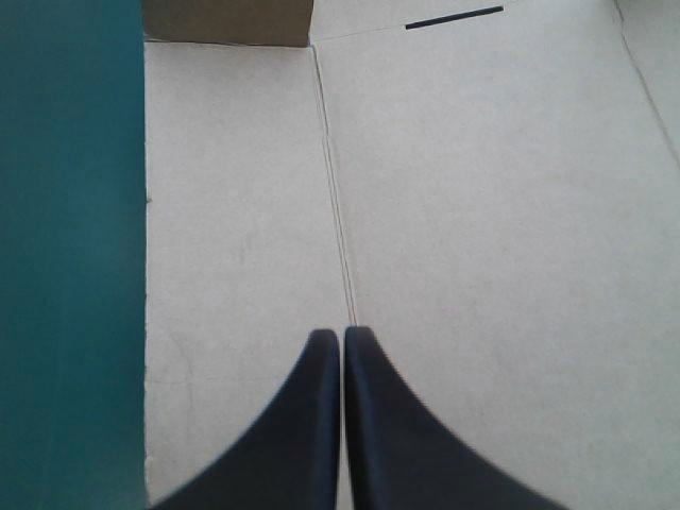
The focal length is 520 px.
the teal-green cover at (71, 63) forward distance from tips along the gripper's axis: 10 inches
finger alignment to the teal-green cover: Left 7 inches, up 2 inches
